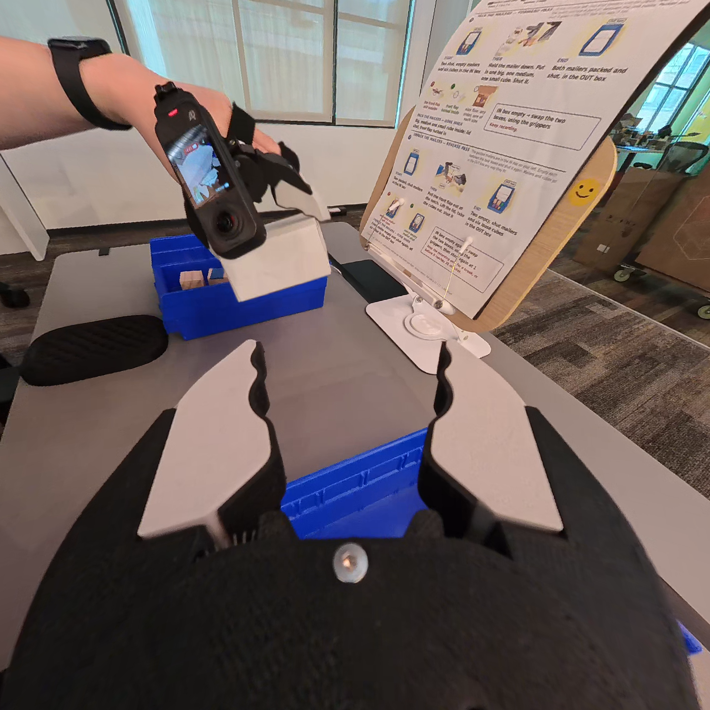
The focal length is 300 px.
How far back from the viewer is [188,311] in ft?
1.563

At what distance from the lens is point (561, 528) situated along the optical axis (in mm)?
59

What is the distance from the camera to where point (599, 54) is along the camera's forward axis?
0.946ft

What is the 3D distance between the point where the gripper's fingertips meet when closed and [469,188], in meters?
0.357

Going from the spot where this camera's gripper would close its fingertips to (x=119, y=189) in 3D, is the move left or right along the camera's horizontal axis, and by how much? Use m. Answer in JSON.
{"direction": "left", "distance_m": 1.825}

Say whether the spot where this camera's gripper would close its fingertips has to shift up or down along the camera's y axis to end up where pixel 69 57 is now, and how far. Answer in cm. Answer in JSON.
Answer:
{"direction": "up", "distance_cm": 24.4}

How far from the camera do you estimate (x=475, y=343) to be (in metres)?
0.572

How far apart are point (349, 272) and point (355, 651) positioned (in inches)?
29.38

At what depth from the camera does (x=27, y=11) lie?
1.719 metres

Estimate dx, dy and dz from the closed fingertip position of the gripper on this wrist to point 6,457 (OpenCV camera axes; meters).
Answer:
(-0.407, 0.126, 0.204)

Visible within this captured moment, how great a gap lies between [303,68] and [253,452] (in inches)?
135.51

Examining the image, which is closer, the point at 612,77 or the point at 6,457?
the point at 612,77

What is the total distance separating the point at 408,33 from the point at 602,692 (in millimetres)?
3939

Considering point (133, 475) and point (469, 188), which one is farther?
point (469, 188)

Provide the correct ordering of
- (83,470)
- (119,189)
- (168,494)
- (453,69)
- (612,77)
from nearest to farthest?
(168,494) < (612,77) < (83,470) < (453,69) < (119,189)

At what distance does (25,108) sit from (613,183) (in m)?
6.587

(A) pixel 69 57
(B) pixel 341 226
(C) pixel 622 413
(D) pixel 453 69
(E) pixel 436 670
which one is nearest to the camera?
(E) pixel 436 670

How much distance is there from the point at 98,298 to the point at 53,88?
1.369 ft

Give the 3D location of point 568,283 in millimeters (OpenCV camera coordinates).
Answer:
(1747, -587, 2442)

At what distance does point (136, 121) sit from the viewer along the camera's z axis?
0.901 feet

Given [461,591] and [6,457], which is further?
[6,457]

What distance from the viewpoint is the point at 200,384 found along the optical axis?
0.320 ft

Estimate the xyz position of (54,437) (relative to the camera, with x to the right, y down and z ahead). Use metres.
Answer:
(-0.374, 0.103, 0.370)

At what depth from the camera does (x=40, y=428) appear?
379 millimetres

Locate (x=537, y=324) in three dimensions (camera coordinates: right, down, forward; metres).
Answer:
(1.194, -0.197, 1.945)

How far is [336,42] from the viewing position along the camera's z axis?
2.490m

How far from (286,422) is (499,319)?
308mm
